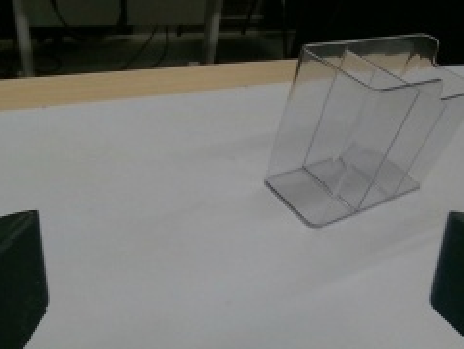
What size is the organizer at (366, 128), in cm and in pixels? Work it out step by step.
Real size: about 15.6 cm
Opposite edges: (296, 215), (416, 35)
Size in the image = sqrt((416 - 296)^2 + (215 - 35)^2) = 216 px
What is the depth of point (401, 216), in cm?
31.0
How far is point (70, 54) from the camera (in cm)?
186.5
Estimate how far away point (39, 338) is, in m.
0.197
